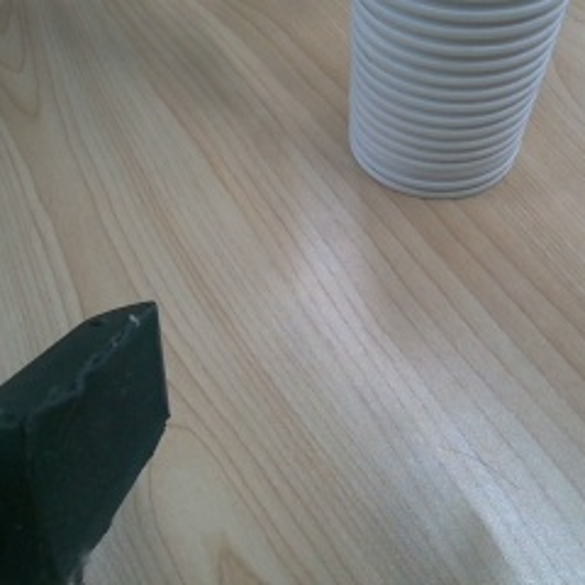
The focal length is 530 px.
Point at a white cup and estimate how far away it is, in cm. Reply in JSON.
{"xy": [452, 54], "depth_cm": 16.1}
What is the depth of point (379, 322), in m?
0.18
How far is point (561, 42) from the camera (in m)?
0.28
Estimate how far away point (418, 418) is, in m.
0.16
